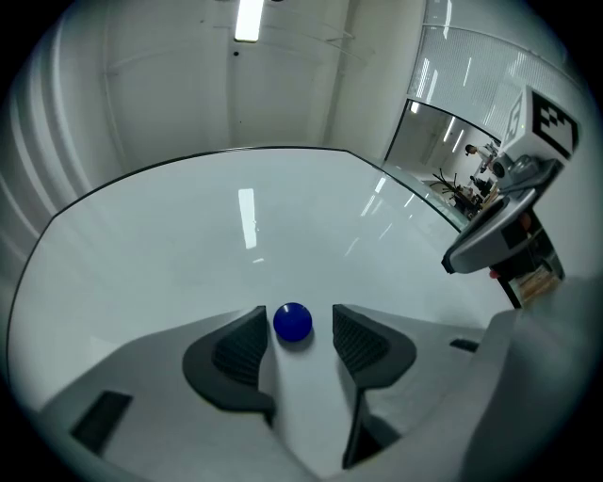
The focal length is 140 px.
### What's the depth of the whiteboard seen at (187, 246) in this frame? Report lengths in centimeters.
13.3 cm.

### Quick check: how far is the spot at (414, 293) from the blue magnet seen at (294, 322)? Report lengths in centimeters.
14.1 cm.

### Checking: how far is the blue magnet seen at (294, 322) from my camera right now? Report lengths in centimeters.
9.1 cm.

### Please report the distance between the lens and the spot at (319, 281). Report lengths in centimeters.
13.2 cm.

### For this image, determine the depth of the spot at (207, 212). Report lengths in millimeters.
173 mm.

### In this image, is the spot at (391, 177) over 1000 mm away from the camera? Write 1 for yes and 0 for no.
0

